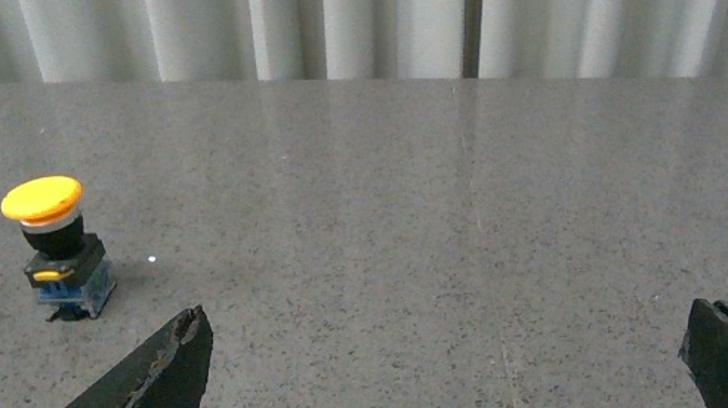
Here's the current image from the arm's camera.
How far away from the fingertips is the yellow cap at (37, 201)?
11.1 in

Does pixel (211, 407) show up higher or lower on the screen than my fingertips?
lower

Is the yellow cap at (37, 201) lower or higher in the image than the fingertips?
higher

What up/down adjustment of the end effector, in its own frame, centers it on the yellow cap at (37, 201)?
down 3.5 in

